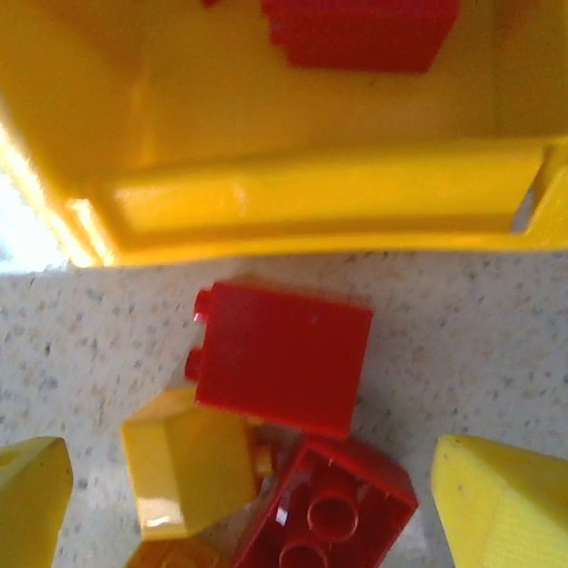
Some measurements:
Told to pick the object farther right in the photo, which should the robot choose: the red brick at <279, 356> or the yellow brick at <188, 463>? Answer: the red brick
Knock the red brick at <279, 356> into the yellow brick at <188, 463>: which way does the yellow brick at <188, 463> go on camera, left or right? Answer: left
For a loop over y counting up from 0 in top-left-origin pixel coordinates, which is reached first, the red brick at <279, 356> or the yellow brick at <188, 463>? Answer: the red brick
